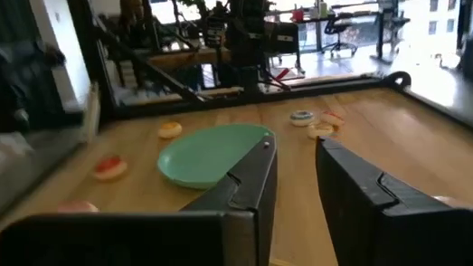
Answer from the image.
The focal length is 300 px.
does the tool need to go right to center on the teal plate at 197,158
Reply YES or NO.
NO
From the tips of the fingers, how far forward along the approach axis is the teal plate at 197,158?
0.339 meters
